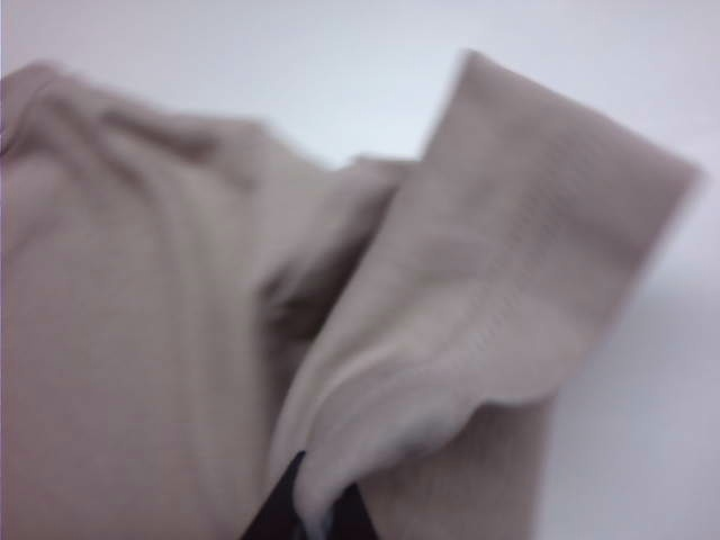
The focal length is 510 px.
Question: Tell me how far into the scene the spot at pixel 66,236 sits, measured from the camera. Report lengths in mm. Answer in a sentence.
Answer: It's roughly 223 mm from the lens.

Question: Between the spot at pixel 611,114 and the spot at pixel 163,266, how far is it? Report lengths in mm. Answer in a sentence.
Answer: My estimate is 169 mm.

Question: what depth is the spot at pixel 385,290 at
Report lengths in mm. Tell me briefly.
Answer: Approximately 164 mm.

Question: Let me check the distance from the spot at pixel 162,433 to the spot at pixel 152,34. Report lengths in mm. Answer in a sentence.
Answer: I get 168 mm.

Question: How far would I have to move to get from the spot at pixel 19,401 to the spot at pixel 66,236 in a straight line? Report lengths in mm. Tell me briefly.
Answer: About 75 mm.

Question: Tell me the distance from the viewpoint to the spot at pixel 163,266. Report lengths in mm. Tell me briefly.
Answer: Somewhere near 206 mm.

